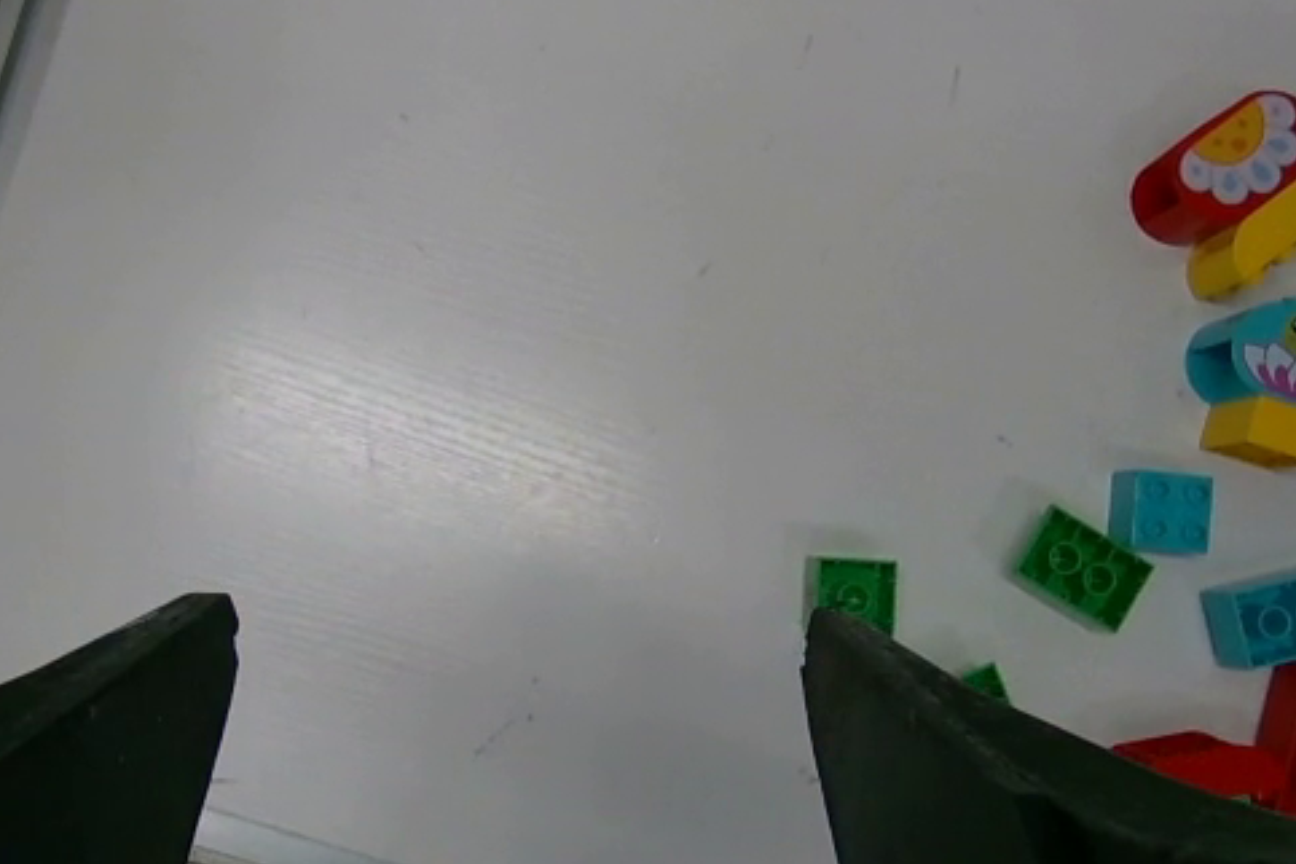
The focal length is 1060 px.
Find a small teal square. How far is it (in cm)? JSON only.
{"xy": [1160, 508], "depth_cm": 41.8}
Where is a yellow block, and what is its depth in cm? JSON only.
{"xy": [1270, 427], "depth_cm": 40.7}
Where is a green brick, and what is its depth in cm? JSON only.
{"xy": [1085, 564], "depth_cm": 41.6}
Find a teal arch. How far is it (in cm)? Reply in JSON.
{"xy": [1289, 358], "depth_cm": 40.8}
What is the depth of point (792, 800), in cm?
43.1
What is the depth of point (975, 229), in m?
0.441
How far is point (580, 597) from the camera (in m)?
0.434
